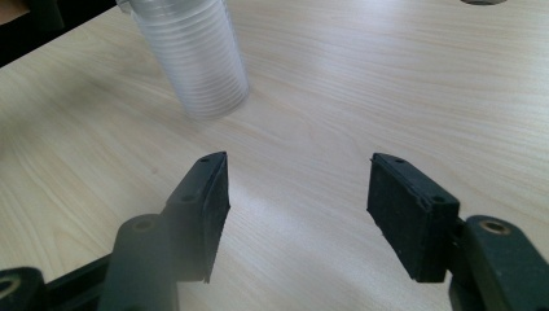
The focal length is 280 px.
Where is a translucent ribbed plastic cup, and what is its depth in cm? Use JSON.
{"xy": [185, 27], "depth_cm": 19.9}
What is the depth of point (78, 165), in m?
0.26
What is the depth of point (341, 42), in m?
0.30
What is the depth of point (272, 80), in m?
0.28
